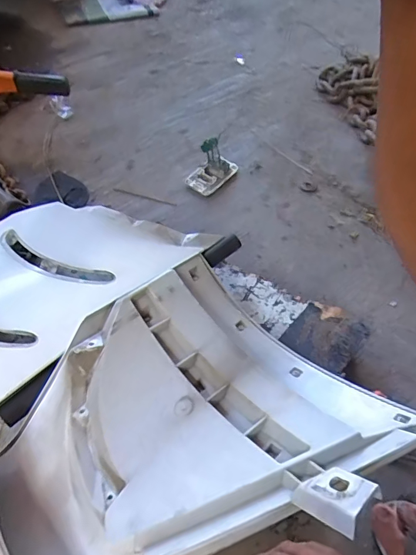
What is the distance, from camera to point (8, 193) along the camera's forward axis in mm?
775

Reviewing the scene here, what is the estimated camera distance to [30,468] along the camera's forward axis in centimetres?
48.7

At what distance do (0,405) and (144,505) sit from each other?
0.670ft

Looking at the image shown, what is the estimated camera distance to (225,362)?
0.532 m

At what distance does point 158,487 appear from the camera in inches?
17.38

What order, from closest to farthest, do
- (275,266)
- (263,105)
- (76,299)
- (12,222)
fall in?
(76,299) < (12,222) < (275,266) < (263,105)

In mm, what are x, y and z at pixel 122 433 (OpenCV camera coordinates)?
(-94, 172, 475)

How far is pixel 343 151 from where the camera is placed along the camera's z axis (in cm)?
92.2

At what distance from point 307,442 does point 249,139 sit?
700 millimetres

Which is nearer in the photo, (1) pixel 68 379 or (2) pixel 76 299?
(1) pixel 68 379

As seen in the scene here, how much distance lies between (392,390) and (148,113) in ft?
2.579

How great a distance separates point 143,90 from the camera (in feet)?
3.490

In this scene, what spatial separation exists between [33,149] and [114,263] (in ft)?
1.657

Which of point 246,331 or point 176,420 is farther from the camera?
point 246,331

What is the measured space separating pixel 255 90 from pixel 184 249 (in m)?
0.621

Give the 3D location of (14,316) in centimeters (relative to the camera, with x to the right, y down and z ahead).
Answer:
(-24.3, 4.9, 54.5)

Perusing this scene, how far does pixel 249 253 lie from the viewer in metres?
0.787

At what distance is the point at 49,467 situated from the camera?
491 millimetres

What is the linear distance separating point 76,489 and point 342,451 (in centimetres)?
29.7

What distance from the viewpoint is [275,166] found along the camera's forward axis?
90.7cm

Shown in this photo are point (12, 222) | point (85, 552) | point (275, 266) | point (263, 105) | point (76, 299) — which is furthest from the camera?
point (263, 105)

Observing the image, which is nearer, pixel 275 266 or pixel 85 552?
pixel 85 552

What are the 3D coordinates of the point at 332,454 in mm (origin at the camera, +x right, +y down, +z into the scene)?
(128, 181, 436)
